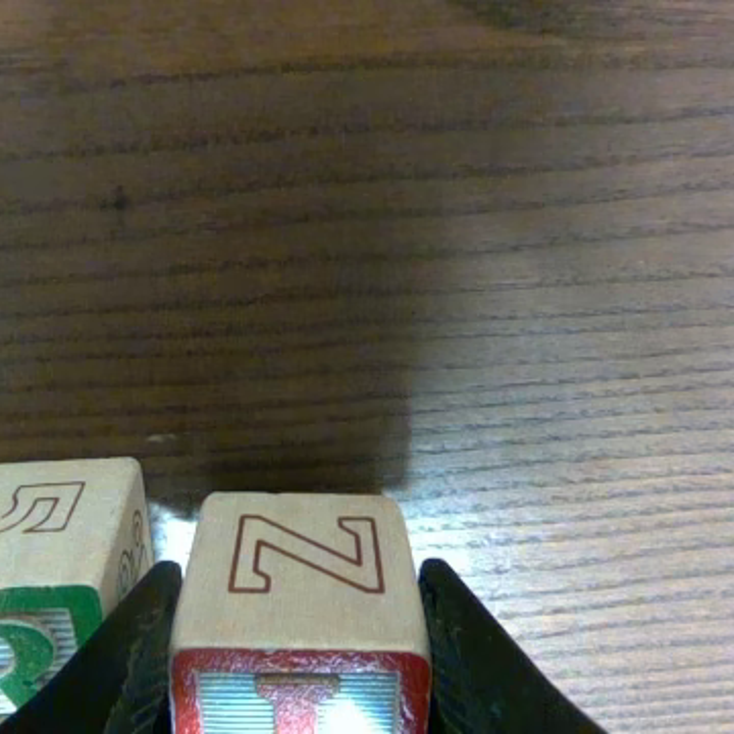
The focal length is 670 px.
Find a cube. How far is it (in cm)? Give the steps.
Position in the image: (302, 649)
Edge pixels: (178, 613), (423, 613)
Apparent span = 423 - 178 = 245 px
Real span ~ 2.8 cm
Distance = focal length * real span / apparent span = 670 * 2.8 / 245 = 7.7 cm
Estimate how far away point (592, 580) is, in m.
0.118
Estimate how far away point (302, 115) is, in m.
0.087
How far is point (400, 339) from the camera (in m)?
0.099
